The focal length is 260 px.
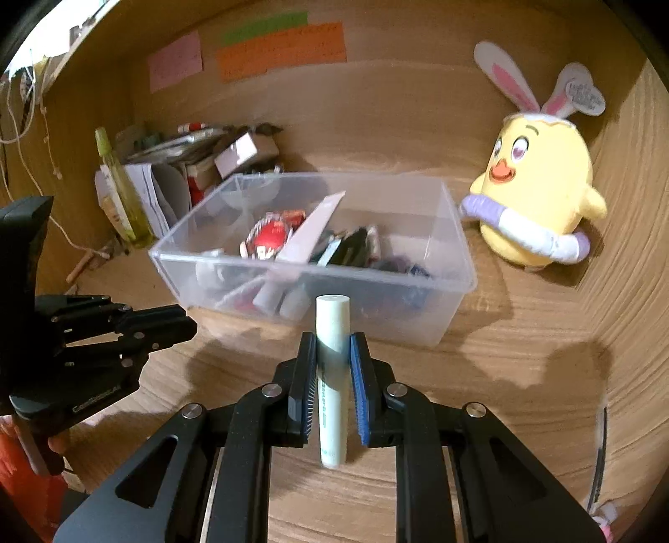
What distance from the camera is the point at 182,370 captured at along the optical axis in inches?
7.49

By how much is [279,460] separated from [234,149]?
360 millimetres

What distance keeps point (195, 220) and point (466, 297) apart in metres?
0.283

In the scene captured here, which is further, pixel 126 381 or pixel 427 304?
pixel 427 304

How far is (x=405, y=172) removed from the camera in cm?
34.4

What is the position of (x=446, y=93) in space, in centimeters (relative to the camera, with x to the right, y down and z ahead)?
(15.1, -23.9, 24.7)

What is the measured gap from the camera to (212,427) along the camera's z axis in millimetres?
63

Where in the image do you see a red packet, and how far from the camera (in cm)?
[272,233], 27.9 cm

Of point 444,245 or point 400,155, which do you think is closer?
point 444,245

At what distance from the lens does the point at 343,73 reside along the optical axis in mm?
267

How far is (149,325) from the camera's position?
0.134 meters

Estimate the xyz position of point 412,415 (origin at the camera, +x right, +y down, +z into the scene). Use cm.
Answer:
(2.3, 3.9, 6.3)

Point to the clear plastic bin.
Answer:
(455,287)

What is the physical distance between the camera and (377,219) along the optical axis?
0.296m

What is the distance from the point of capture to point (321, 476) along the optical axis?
12.8 centimetres

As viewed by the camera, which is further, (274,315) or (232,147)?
(232,147)

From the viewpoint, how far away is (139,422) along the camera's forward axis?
5.88 inches

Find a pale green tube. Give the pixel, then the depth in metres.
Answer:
(332, 376), 0.113 metres

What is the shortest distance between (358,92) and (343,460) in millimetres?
392

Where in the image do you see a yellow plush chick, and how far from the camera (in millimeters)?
(539, 196), 168 millimeters

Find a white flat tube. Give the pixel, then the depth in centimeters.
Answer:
(316, 227), 24.7 centimeters

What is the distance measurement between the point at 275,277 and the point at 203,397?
115 mm
